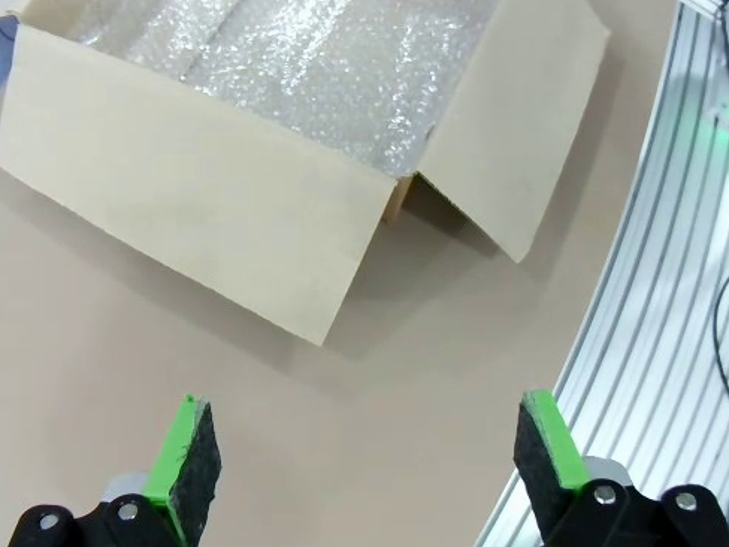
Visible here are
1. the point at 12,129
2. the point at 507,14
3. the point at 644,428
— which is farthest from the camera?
the point at 644,428

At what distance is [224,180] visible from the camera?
361 millimetres

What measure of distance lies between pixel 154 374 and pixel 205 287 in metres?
0.080

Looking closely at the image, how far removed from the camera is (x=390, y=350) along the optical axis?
1.337 feet

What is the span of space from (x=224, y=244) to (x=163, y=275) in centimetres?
7.9

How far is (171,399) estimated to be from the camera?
0.396m

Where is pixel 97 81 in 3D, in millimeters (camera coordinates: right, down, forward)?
(-203, -146, 362)

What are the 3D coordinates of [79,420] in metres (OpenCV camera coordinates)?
(-0.231, 0.122, 0.389)

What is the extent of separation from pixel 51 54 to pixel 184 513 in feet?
1.334

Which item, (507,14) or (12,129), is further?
(12,129)

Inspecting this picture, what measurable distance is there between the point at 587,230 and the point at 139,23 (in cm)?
44.7

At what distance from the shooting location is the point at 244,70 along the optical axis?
43.6 centimetres

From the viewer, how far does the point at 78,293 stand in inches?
16.06

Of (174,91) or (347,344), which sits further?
(347,344)

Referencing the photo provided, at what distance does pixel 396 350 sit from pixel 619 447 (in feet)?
1.035

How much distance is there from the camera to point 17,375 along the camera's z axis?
1.290ft

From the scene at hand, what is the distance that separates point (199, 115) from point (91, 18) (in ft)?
0.696

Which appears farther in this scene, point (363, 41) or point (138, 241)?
point (363, 41)

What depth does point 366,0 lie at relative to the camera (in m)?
0.452

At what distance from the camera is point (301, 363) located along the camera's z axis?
404mm

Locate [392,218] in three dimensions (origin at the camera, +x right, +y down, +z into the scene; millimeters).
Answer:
(21, -42, 414)

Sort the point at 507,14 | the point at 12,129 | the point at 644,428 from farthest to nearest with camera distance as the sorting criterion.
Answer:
the point at 644,428, the point at 12,129, the point at 507,14

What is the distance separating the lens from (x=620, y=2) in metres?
0.475
